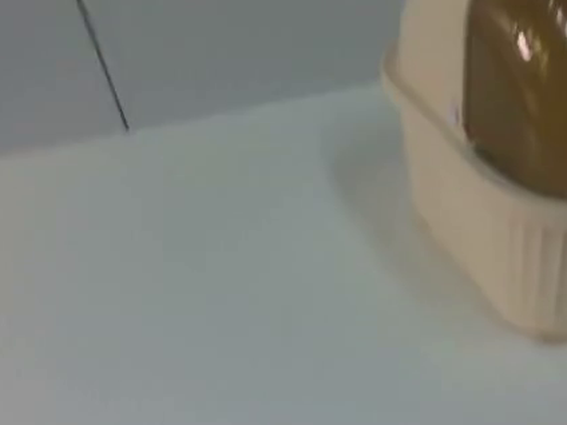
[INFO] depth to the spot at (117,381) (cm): 56
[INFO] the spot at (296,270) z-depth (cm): 63
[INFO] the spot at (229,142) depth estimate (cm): 79
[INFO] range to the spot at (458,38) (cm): 51
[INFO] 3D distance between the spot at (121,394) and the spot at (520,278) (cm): 27
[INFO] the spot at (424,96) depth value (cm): 56
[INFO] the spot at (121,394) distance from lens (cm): 55
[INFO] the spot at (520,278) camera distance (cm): 51
